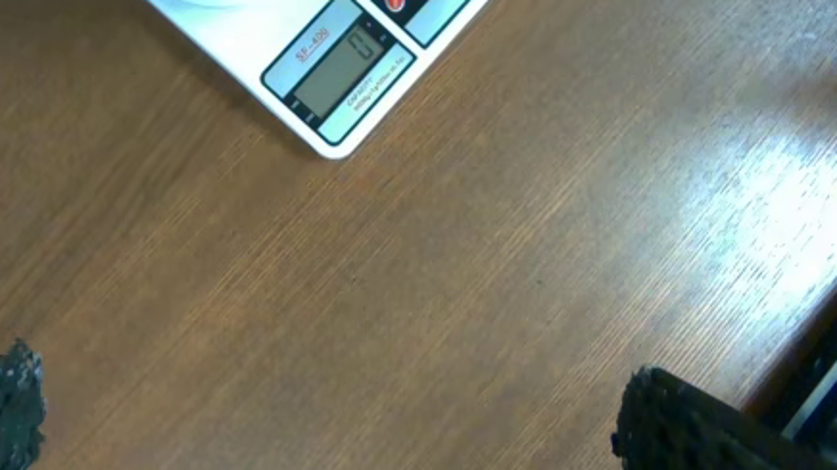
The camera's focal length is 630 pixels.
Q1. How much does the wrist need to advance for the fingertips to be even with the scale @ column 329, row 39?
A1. 0.262 metres

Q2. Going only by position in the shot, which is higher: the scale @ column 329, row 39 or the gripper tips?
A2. the scale @ column 329, row 39

